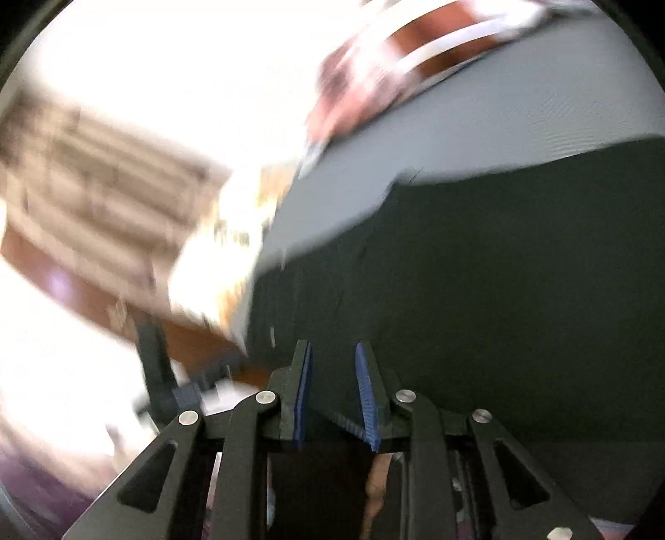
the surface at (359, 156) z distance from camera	43.0cm.
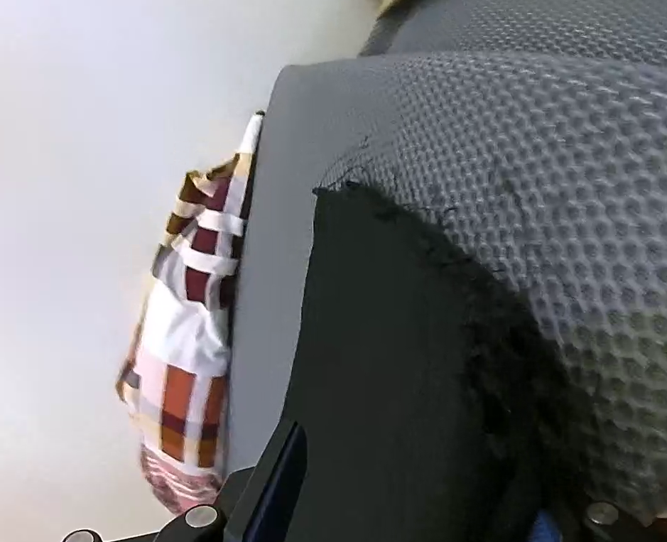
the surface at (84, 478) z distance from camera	82.8cm.
